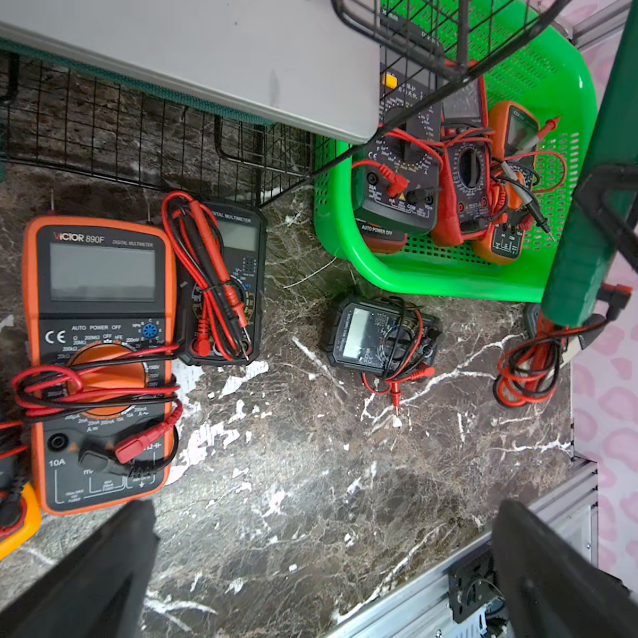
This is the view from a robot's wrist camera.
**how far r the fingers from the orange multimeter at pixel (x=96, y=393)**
17.4 cm.

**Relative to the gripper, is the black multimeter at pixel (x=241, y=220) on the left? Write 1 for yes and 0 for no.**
1

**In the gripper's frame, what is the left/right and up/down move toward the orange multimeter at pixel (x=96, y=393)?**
Left: 13.2 cm, down: 4.2 cm.

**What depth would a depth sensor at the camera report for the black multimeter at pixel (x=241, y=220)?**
27.9 cm.

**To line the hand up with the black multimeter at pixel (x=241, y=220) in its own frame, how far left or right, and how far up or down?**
Left: 6.4 cm, up: 2.6 cm.

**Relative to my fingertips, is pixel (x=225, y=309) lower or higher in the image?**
Higher.

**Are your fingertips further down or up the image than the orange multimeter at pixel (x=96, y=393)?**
Down.

